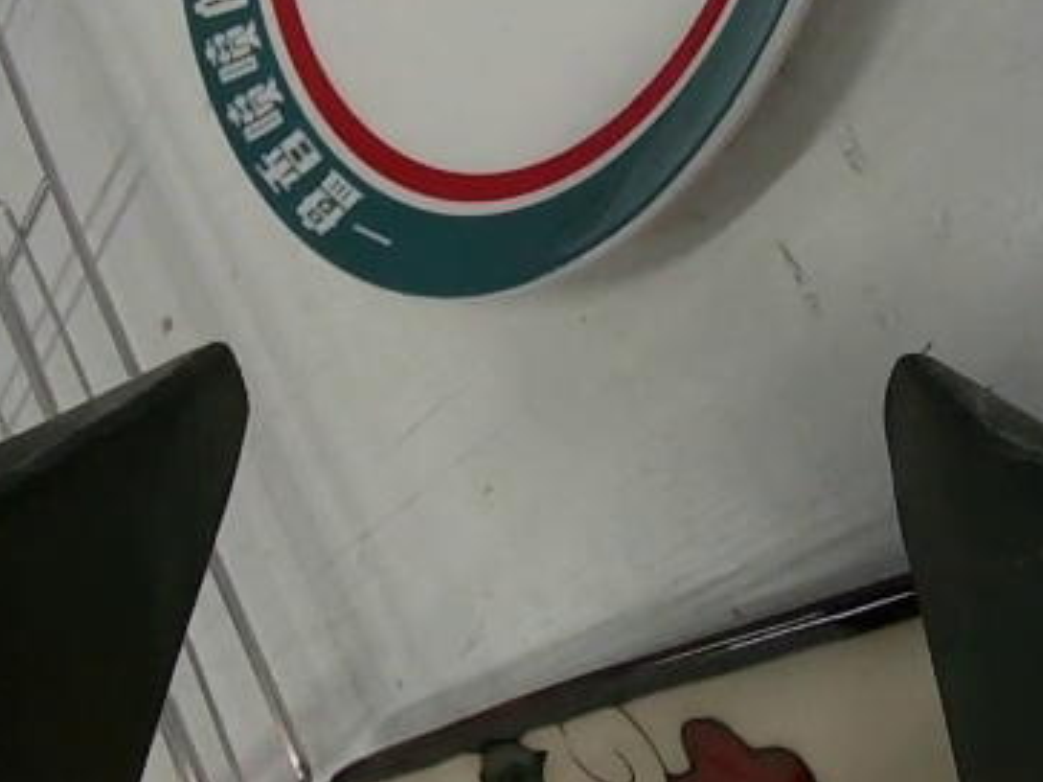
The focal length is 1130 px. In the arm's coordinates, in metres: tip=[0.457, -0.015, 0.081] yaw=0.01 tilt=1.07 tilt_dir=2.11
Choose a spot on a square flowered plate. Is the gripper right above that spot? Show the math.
Square flowered plate: pixel (754, 777)
Going straight down, the gripper lands at: (825, 346)
Gap right in the picture ≈ -0.006 m
Gap up in the picture ≈ -0.075 m
Picture right, in the arm's axes = (cos(yaw), sin(yaw)) = (cos(0.01), sin(0.01)) = (1.000, 0.010)
Picture up, in the arm's axes = (-sin(yaw), cos(yaw)) = (-0.010, 1.000)
Move = gap right · picture right + gap up · picture up = -0.006 · (1.000, 0.010) + (-0.075) · (-0.010, 1.000) = (-0.005, -0.075) m
Target = tip + move = (0.457, -0.015) + (-0.005, -0.075) = (0.452, -0.090) m
Distance to move = √((-0.005)² + (-0.075)²) = 0.075 m
Lined up (within 0.02 m)? 0.075 ≥ 0.02, so no
